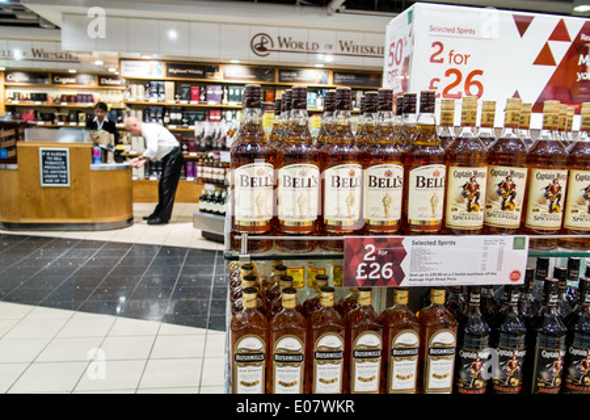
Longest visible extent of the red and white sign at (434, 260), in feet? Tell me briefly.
It's 1.2 feet long.
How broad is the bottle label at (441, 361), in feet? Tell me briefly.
0.2 feet, roughly.
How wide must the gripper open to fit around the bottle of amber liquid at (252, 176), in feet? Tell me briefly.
I'd estimate 0.3 feet.
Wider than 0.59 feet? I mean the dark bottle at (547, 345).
nope
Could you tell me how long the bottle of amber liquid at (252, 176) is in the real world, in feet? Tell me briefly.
That's around 1.1 feet.
